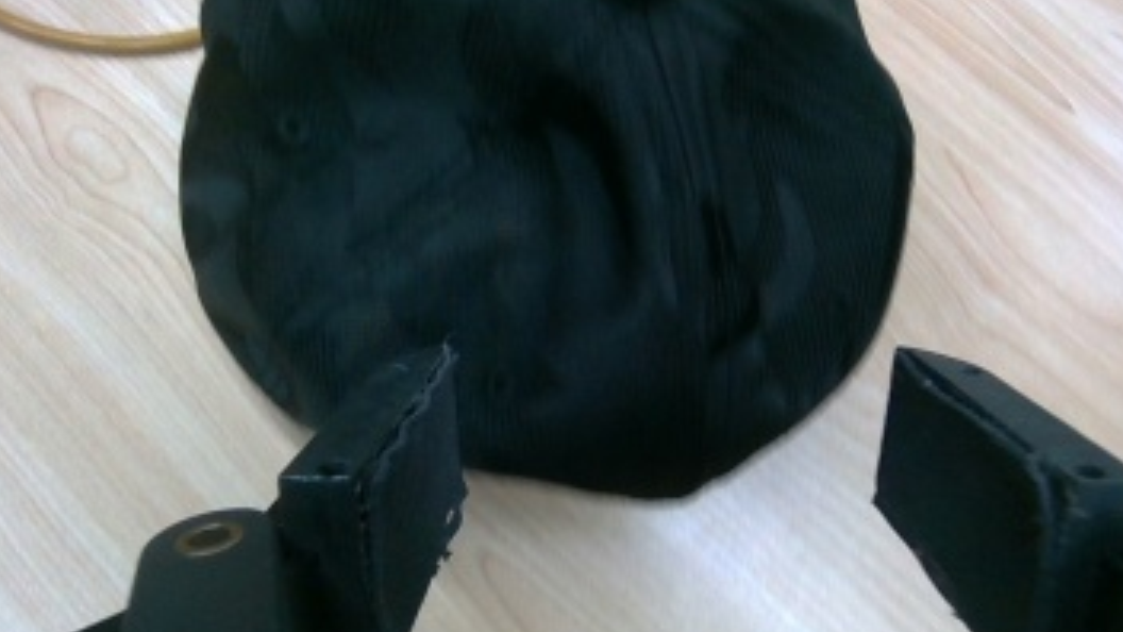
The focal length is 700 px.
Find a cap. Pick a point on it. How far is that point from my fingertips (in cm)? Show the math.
Where the fingertips would meet: pixel (666, 387), depth ≈ 11.2 cm
Cap: pixel (559, 205), depth ≈ 12.7 cm
Ahead = object depth - fingertip depth = 12.7 - 11.2 = 1.5 cm
Right of the fingertips ≈ -1.8 cm
Down from the fingertips ≈ -3.2 cm
Straight-line distance = √(ahead² + right² + down²) = √(1.5² + (-1.8)² + (-3.2)²) = 4.0 cm
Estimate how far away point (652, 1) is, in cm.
11.6
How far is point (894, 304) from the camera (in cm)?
26.1
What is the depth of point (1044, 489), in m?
0.068
